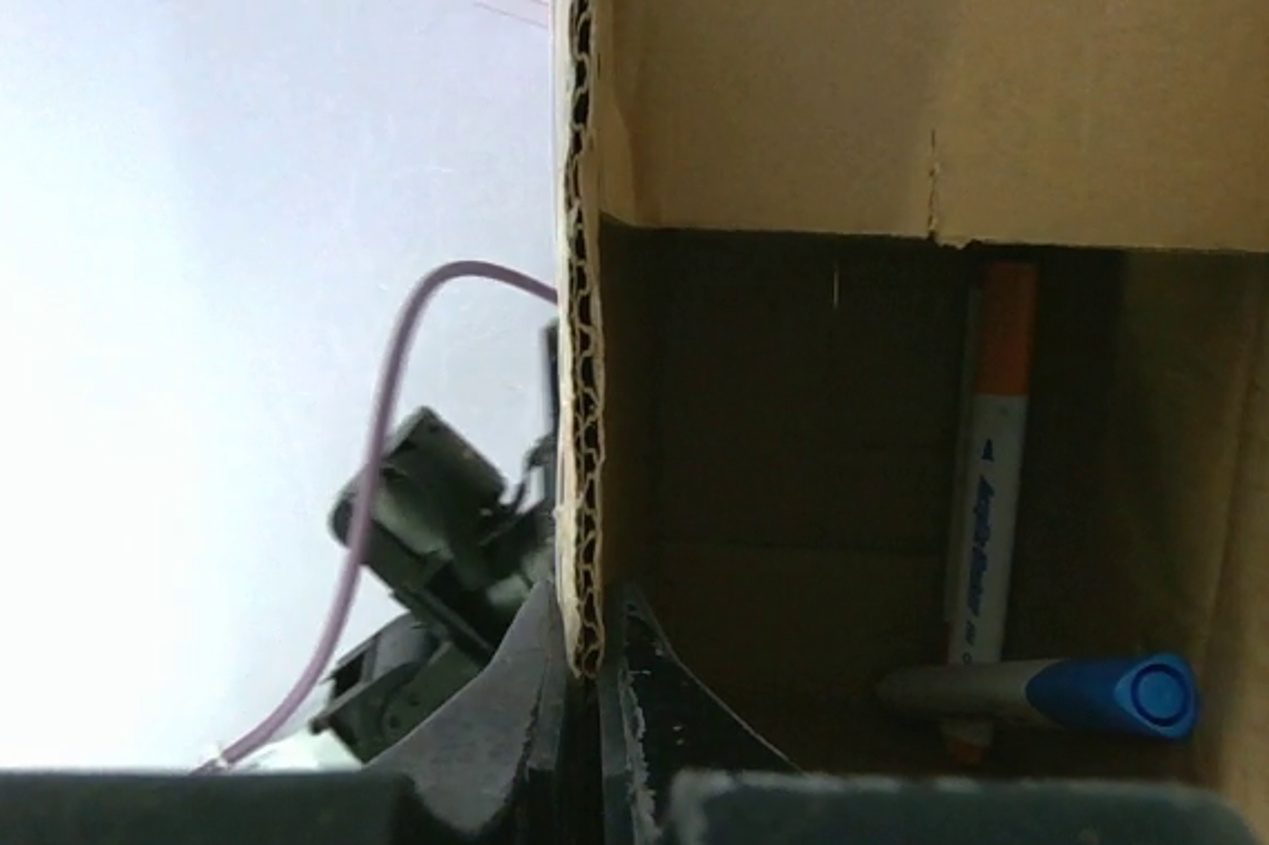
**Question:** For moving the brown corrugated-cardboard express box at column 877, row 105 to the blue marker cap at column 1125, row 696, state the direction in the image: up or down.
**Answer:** down

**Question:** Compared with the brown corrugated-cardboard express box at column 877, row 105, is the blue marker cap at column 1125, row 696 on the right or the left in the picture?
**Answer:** right

